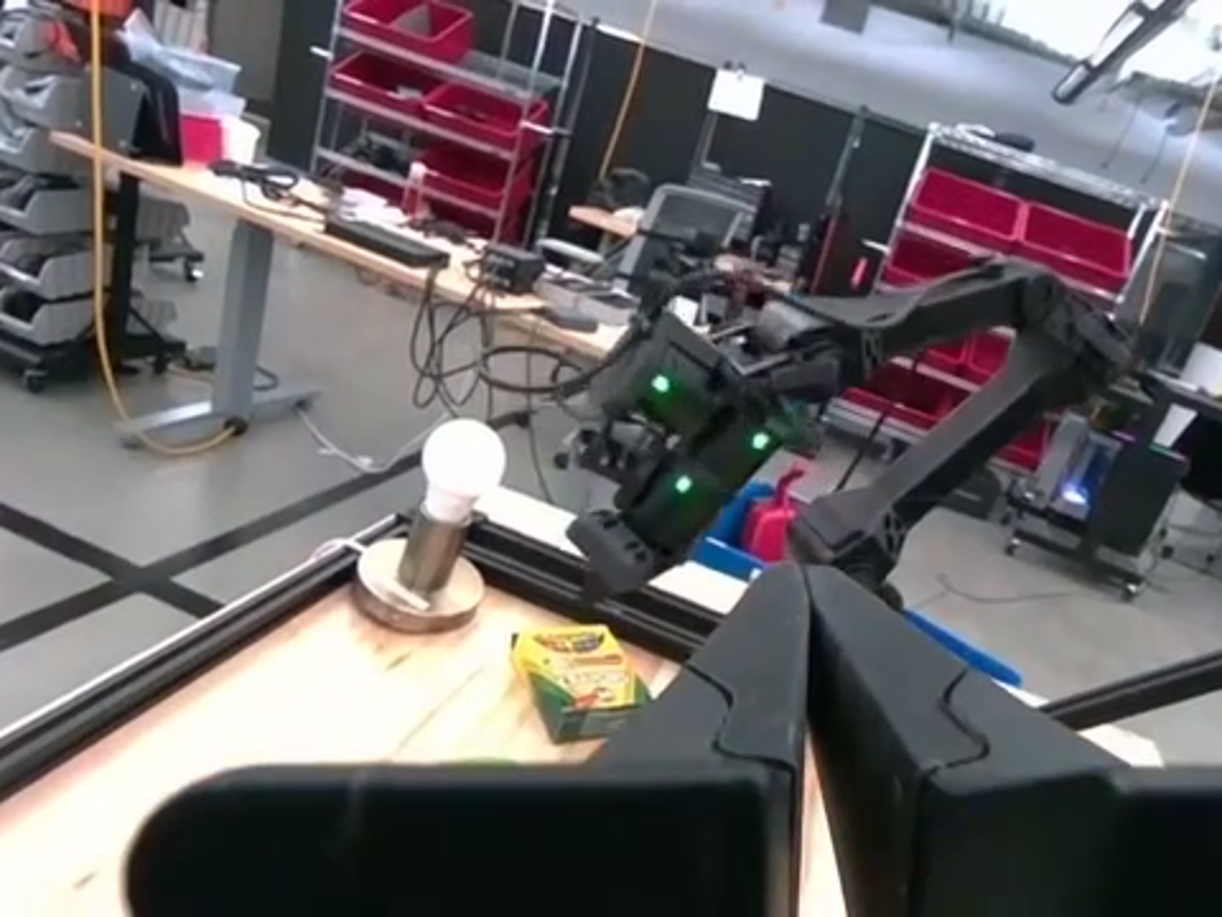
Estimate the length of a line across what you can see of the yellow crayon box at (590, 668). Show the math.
Real size ≈ 7.4 cm
Edges: (534, 698), (622, 653)
Size in the image = √((622 - 534)² + (698 - 653)²) = 99 px
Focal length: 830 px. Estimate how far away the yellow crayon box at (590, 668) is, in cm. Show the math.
Distance = focal length × real size / size in the image = 830 × 7.4 / 99 = 62.0 cm
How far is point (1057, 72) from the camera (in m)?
4.29
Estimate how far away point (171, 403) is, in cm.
259.1
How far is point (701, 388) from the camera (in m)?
0.53
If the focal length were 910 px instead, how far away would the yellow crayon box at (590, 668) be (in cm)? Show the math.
Distance = focal length × real size / size in the image = 910 × 7.4 / 99 = 68.0 cm
